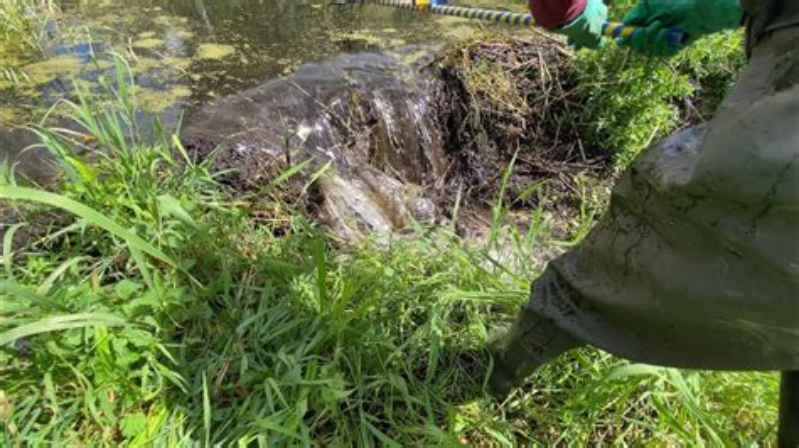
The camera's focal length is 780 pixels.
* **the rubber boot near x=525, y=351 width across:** 0.11 m
